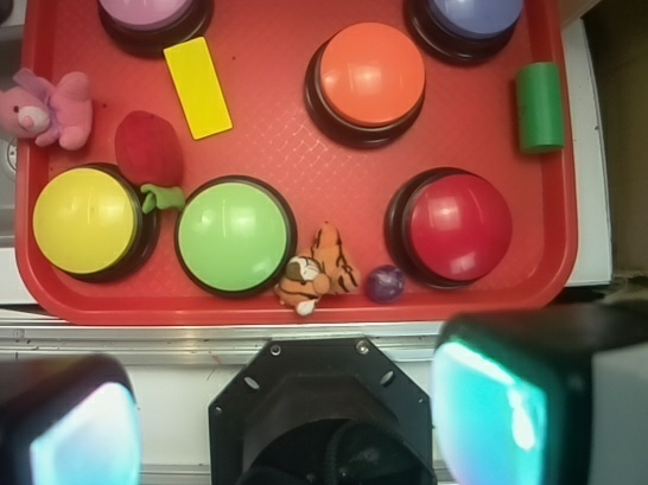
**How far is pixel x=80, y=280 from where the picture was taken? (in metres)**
It's about 0.258 m away.

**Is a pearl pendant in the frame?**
No.

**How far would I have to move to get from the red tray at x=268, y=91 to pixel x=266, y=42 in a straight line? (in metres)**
The distance is about 0.038 m.

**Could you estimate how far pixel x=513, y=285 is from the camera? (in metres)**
Its depth is about 0.301 m.

